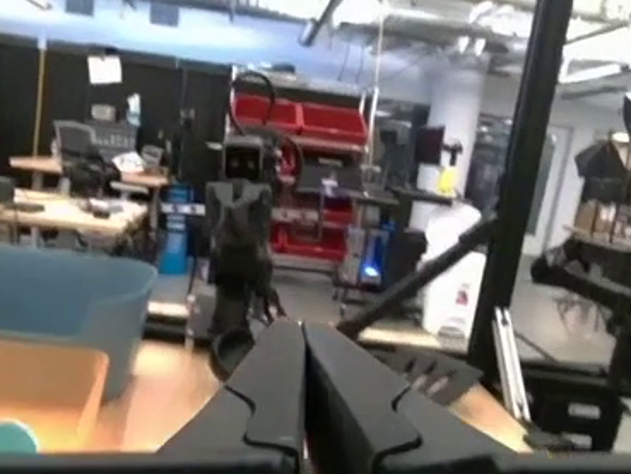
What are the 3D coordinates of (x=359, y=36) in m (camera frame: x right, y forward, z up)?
(0.400, 5.336, 1.882)

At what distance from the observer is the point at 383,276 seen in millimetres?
4313

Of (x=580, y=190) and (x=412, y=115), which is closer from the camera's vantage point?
(x=412, y=115)

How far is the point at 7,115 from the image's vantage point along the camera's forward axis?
479.7cm

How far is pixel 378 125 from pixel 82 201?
9.799 feet

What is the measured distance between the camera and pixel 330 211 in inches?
188.68

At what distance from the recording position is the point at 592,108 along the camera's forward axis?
5740mm

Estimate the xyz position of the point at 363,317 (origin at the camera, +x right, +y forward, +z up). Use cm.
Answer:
(6.5, 78.7, -11.3)

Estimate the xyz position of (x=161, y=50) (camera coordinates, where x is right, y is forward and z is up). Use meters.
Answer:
(-1.471, 5.171, 1.775)

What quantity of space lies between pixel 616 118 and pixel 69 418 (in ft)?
20.484

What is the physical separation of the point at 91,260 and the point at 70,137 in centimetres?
324.4

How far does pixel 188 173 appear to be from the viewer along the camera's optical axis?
4.784m

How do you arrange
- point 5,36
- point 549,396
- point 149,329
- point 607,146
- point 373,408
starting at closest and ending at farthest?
1. point 373,408
2. point 149,329
3. point 549,396
4. point 5,36
5. point 607,146

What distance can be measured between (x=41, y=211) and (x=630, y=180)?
16.594 feet

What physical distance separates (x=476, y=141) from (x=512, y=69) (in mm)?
808

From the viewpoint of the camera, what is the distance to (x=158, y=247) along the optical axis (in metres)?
2.484

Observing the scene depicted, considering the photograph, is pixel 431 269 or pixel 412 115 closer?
pixel 431 269

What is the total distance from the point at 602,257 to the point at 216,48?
16.055 ft

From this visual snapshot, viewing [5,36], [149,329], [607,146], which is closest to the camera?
[149,329]

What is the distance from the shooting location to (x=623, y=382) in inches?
33.79

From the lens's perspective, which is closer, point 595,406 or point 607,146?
point 595,406

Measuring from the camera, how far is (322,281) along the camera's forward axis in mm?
4972

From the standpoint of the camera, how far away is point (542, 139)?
0.772 meters
